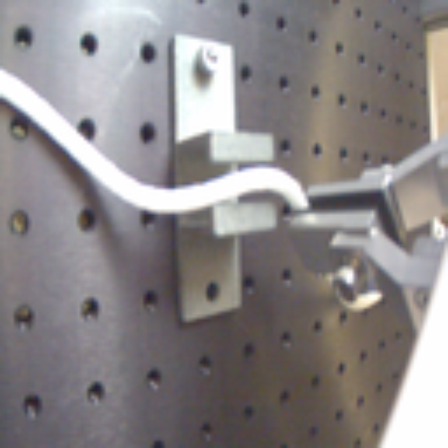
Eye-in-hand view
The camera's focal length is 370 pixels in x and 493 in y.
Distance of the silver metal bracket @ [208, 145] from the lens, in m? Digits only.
0.125
